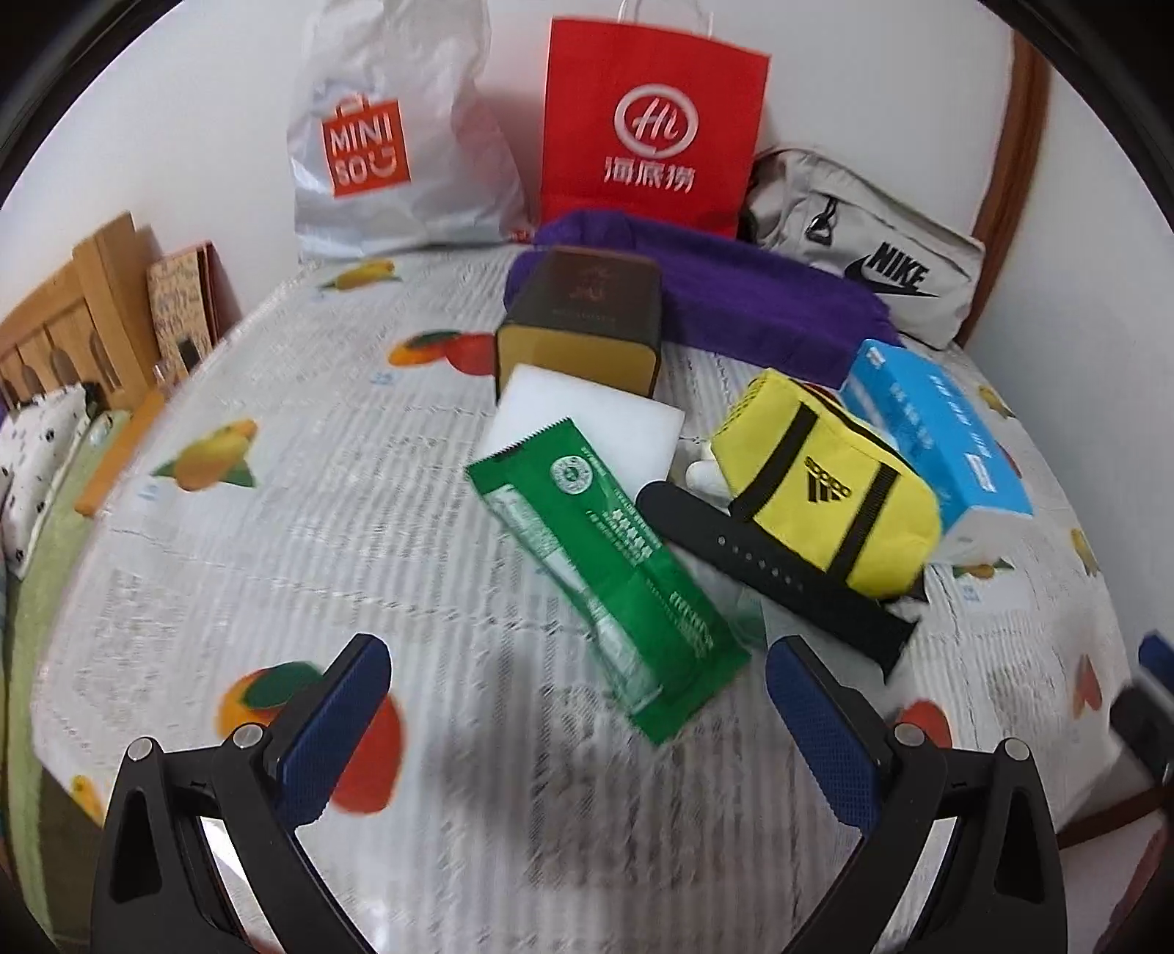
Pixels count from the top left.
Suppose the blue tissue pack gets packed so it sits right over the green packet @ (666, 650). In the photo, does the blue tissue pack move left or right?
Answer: left
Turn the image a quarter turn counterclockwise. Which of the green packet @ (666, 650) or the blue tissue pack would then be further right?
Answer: the green packet
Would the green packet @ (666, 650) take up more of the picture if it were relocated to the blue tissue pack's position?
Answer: no
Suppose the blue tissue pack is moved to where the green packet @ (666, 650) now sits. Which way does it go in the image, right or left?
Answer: left
